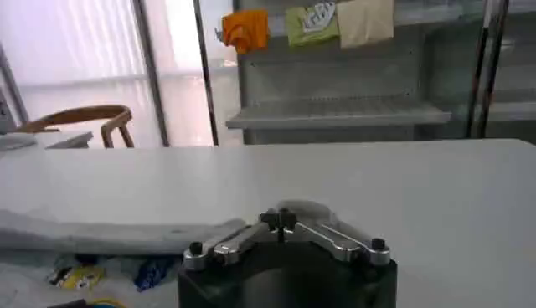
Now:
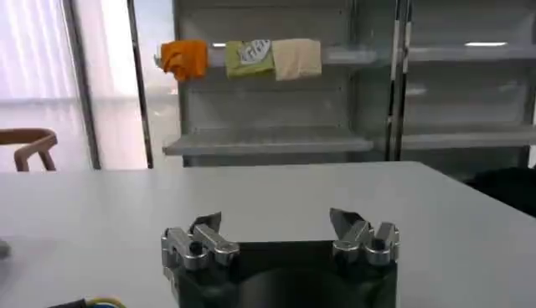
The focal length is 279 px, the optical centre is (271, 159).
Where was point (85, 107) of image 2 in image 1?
[152, 83]
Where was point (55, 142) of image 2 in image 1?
[130, 117]
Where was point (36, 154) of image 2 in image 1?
[116, 128]
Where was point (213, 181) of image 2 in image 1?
[284, 159]
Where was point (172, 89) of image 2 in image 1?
[232, 61]
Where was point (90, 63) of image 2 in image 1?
[155, 40]
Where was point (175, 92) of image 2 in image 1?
[235, 65]
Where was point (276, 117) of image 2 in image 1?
[338, 87]
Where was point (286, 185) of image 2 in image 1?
[361, 165]
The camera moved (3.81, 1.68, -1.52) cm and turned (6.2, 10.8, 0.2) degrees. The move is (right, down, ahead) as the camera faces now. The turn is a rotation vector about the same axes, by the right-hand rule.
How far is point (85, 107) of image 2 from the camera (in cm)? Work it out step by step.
Same point in image 1: (152, 83)
Lens distortion: small
Corrected for the turn = (152, 83) rotated by (-6.2, -10.8, -0.2) degrees = (87, 109)
Disparity in x = 87 - 85 = 2 px, too small to triangulate
Estimated depth ≈ 174.2 cm
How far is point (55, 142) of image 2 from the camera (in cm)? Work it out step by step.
Same point in image 1: (130, 117)
Lens distortion: small
Corrected for the turn = (130, 117) rotated by (-6.2, -10.8, -0.2) degrees = (58, 145)
Disparity in x = 58 - 55 = 3 px, too small to triangulate
Estimated depth ≈ 154.1 cm
